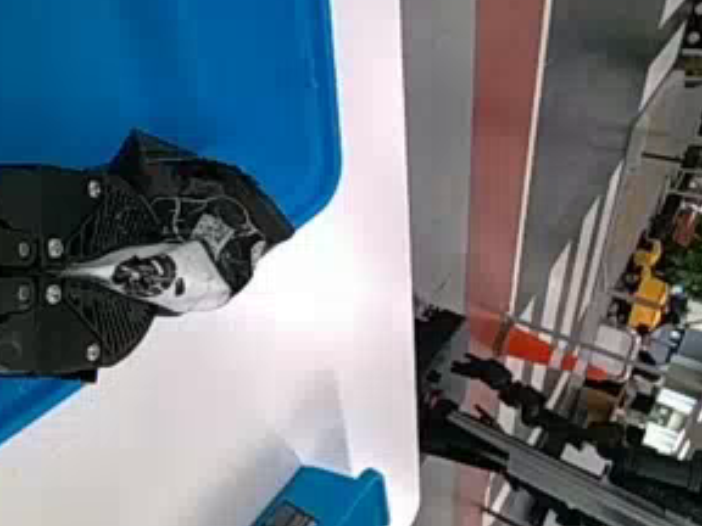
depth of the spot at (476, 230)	3028 millimeters
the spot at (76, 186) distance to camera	153 millimeters
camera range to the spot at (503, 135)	2944 millimeters
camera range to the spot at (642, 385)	10474 millimeters
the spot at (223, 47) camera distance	264 millimeters
